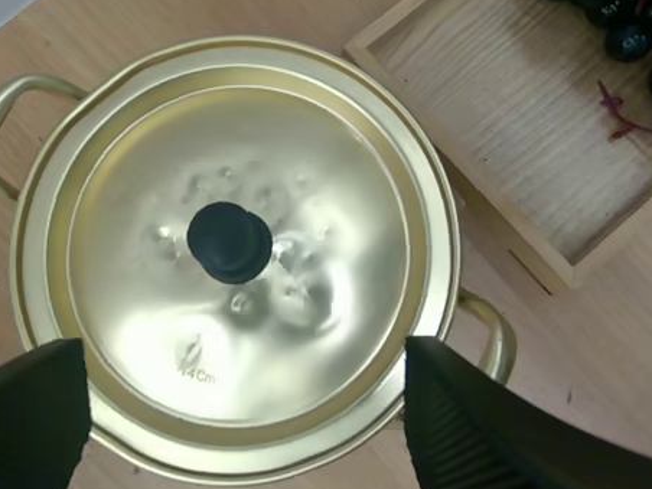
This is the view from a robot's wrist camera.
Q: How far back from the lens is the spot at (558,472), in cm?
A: 6.3 centimeters.
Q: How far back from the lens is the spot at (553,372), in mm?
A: 280 millimeters.
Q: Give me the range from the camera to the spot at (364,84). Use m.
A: 0.222 meters.
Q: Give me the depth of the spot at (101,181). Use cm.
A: 21.9 centimeters.
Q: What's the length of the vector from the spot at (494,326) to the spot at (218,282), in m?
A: 0.098 meters.
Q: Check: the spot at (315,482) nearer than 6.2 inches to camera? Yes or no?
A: No.
